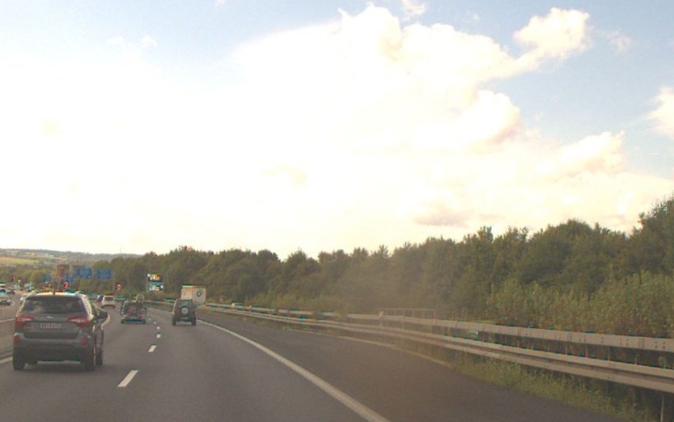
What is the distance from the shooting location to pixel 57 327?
2692 centimetres

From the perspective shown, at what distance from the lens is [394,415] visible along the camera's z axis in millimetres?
18434

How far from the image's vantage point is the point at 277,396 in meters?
21.8

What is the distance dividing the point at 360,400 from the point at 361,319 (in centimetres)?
4015

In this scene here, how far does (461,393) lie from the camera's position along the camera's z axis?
76.5 ft

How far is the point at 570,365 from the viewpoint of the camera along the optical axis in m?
23.8

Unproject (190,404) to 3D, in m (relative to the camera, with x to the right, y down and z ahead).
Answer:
(-2.22, 2.79, 19.63)

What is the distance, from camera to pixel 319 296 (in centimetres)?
7453

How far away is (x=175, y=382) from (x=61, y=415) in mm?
7293

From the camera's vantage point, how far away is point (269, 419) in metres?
17.3

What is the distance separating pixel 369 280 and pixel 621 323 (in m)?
41.1

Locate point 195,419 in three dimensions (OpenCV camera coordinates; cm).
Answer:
(-188, 264, 1720)

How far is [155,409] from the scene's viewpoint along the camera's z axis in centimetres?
1860

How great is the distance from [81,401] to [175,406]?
158 centimetres

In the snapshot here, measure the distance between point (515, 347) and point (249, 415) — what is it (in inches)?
439

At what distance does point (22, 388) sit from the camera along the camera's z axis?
74.7 feet

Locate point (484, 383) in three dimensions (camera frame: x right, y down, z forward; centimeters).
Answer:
(289, 324, 2579)
